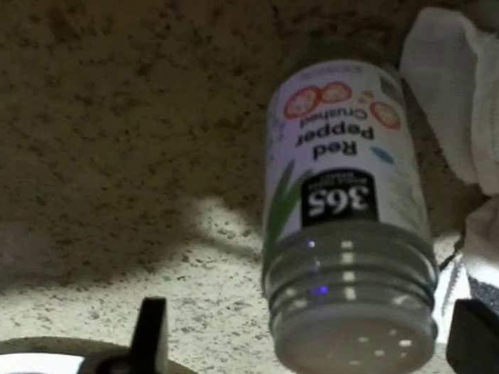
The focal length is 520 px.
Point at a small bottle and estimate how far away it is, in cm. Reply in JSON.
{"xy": [351, 272], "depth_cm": 12.6}
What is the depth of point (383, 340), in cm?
12.9
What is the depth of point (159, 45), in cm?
18.4
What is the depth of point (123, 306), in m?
0.339
